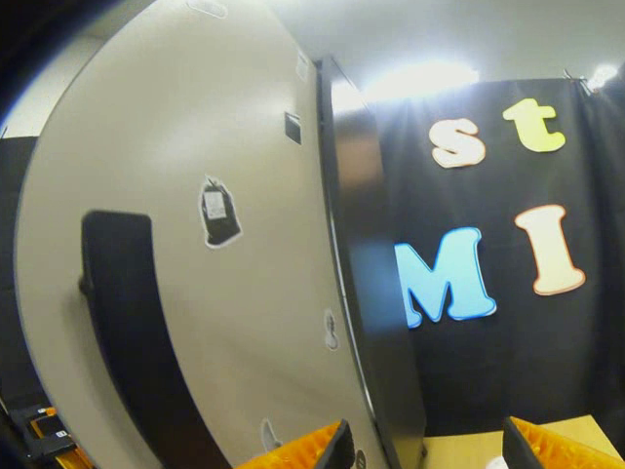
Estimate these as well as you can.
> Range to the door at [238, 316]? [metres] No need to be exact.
0.20
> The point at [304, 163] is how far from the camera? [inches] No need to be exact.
14
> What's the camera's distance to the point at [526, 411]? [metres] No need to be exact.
0.59
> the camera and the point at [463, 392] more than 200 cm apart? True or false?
False.
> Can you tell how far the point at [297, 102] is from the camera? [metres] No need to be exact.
0.36
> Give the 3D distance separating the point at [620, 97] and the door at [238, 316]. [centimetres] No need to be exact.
122
